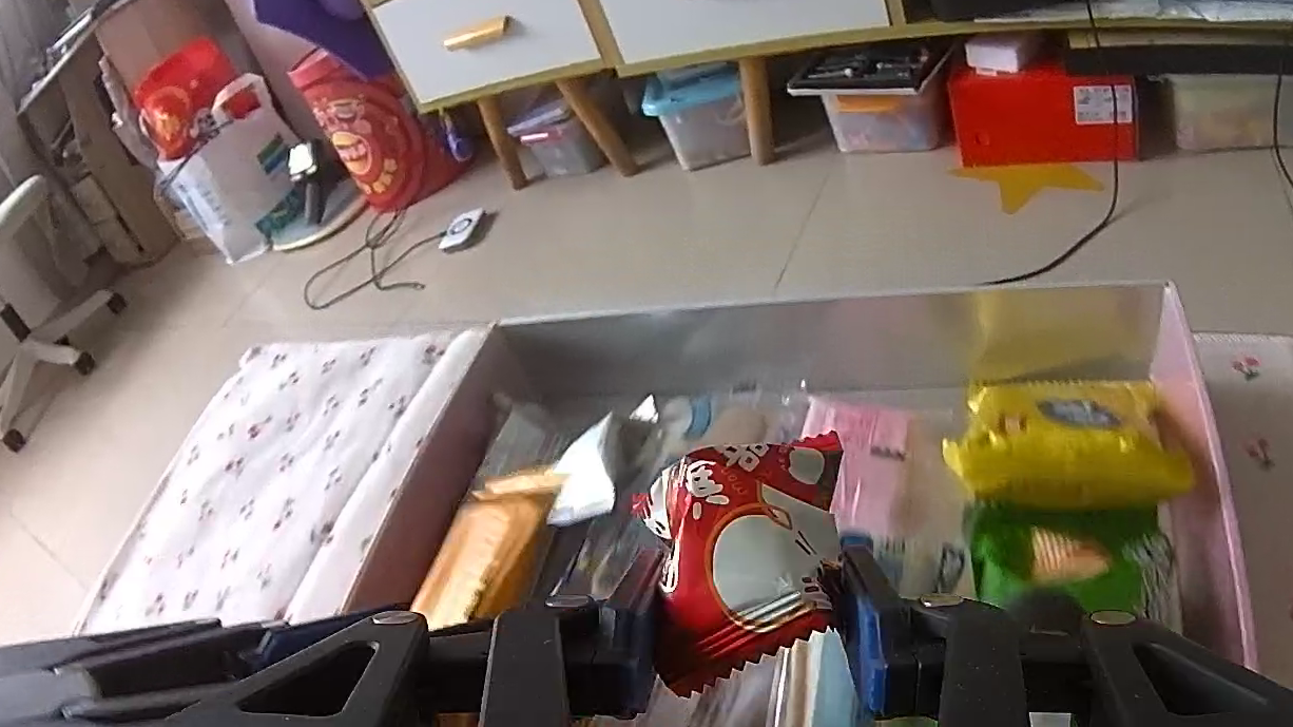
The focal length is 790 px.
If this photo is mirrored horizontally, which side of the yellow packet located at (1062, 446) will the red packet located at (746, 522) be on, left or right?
right
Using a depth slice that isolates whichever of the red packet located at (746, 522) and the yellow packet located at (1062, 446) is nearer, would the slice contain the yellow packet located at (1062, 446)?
no
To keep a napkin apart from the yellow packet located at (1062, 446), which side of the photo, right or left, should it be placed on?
left
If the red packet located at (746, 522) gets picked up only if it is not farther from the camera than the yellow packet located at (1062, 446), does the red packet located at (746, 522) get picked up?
yes
